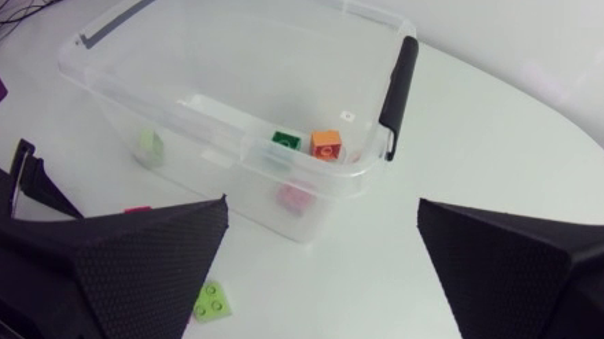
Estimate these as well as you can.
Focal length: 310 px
When the spot at pixel (391, 87) and the spot at pixel (272, 266) are compared by distance to the camera, the closer is the spot at pixel (391, 87).
The spot at pixel (353, 44) lies at roughly 279mm from the camera.
The front-to-back separation from the spot at pixel (389, 155) back to the spot at pixel (286, 63) is 154mm.
The z-distance from the camera to the spot at pixel (272, 88) is 359mm.
